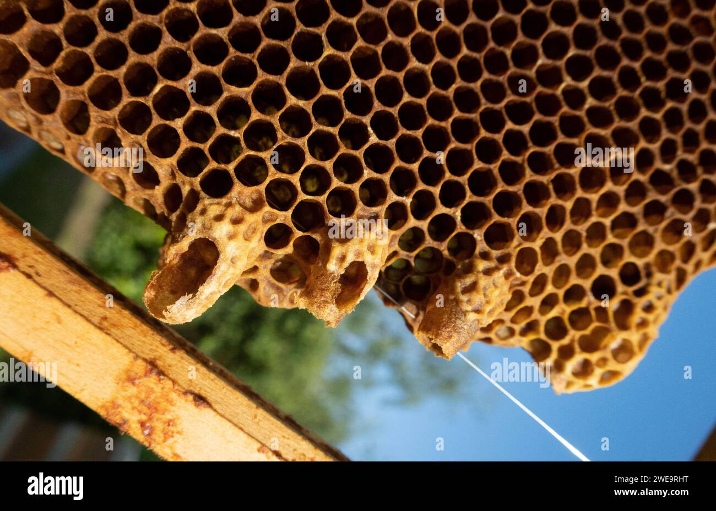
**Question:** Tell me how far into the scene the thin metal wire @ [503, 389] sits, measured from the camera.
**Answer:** About 4.4 in from the camera.

